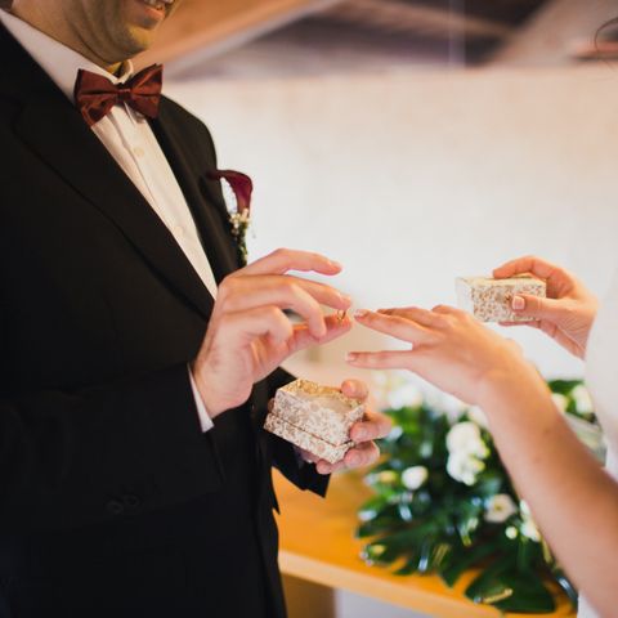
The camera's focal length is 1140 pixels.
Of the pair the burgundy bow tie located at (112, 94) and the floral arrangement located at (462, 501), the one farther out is the floral arrangement.
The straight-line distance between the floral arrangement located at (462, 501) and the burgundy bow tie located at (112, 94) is 32.0 inches.
